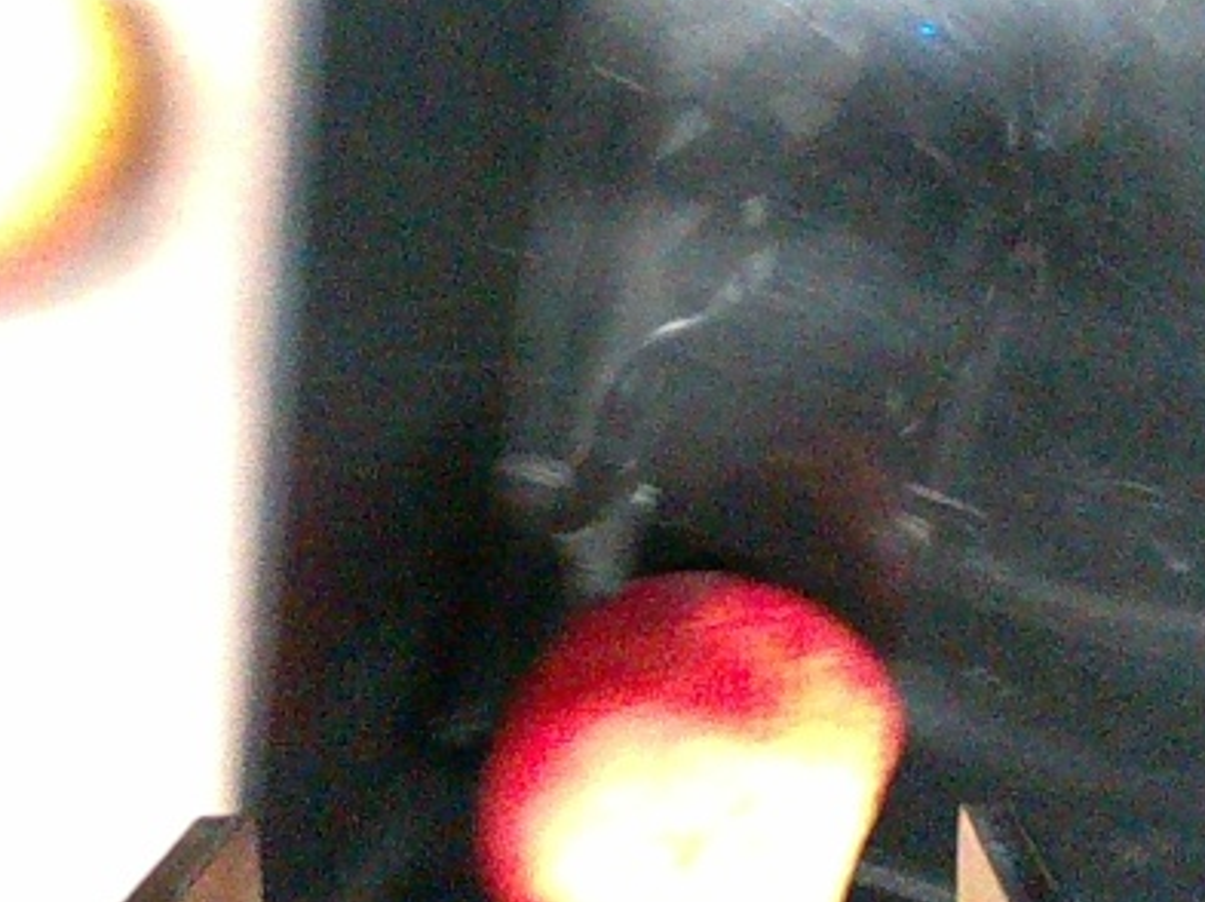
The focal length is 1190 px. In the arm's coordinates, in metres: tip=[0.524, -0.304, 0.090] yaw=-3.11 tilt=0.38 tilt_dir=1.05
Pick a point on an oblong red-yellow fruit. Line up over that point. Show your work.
Oblong red-yellow fruit: pixel (4, 191)
Spot straight below the gripper: (730, 509)
Offset right in the picture: about -0.119 m
Offset up in the picture: about 0.074 m
Picture right, in the arm's axes = (cos(yaw), sin(yaw)) = (cos(-3.11), sin(-3.11)) = (-1.000, -0.032)
Picture up, in the arm's axes = (-sin(yaw), cos(yaw)) = (0.032, -1.000)
Move = offset right * picture right + offset up * picture up = -0.119 * (-1.000, -0.032) + 0.074 * (0.032, -1.000) = (0.121, -0.070) m
Target = tip + move = (0.524, -0.304) + (0.121, -0.070) = (0.645, -0.374) m
Distance to move = sqrt(0.121^2 + (-0.070)^2) = 0.140 m
Lined up before the move (within 0.02 m)? 0.140 >= 0.02, so no
